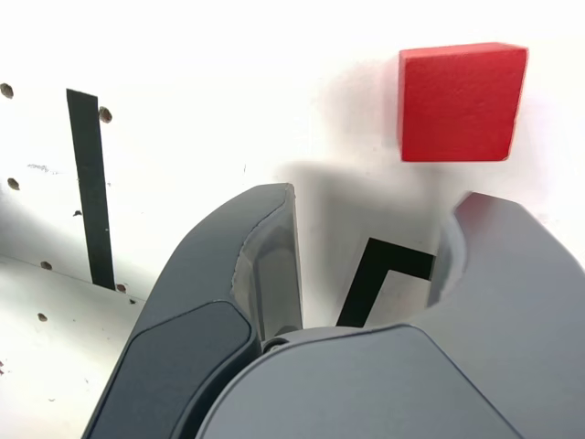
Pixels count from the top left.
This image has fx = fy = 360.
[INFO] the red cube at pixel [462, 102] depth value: 5 in
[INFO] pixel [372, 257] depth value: 8 in
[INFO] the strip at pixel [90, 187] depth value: 9 in
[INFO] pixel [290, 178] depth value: 8 in
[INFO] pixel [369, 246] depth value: 8 in
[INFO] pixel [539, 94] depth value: 6 in
